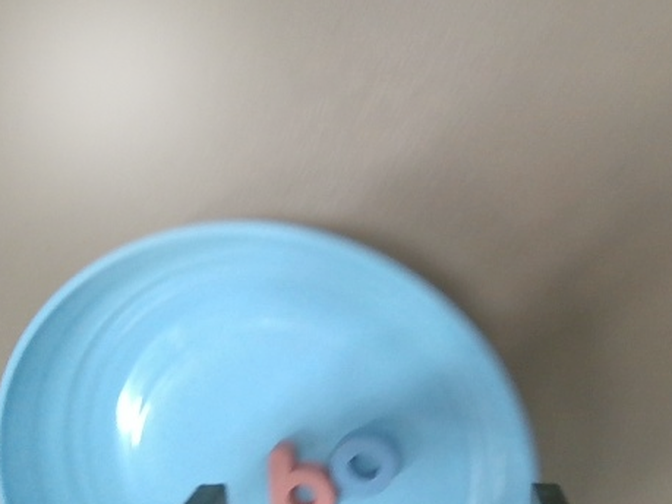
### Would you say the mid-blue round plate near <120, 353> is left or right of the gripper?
left

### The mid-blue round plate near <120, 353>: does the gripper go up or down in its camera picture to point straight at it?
up

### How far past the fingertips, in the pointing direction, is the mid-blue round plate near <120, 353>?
around 5.0 centimeters

